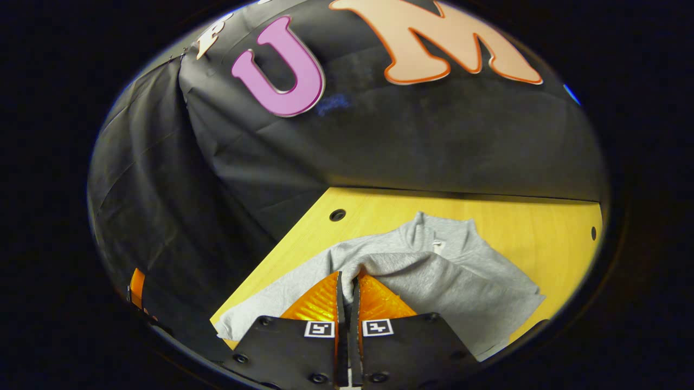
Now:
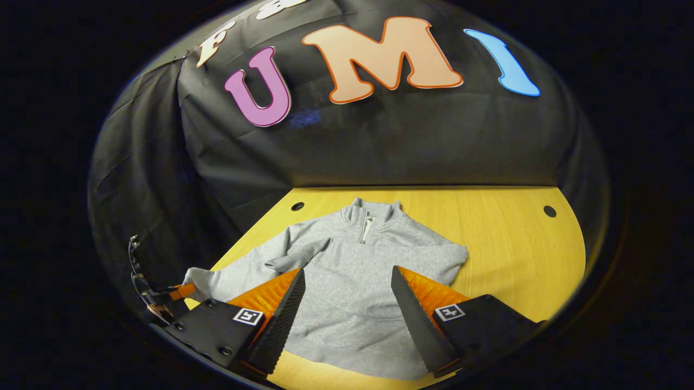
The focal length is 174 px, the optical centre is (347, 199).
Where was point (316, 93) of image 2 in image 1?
[362, 69]
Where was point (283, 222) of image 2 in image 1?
[321, 237]
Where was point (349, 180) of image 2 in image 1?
[406, 185]
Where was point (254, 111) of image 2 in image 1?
[273, 98]
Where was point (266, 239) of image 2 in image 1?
[301, 260]
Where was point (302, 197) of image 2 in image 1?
[342, 202]
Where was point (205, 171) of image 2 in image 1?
[223, 171]
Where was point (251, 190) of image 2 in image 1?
[279, 191]
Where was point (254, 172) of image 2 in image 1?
[281, 171]
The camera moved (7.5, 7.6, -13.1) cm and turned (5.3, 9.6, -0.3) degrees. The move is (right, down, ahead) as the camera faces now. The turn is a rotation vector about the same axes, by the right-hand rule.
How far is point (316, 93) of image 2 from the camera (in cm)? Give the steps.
Match in image 1: (362, 69)
Lens distortion: too large to triangulate
Depth ≈ 41.6 cm
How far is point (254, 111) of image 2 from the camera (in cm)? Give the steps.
Match in image 1: (273, 98)
Lens distortion: too large to triangulate
Depth ≈ 49.2 cm
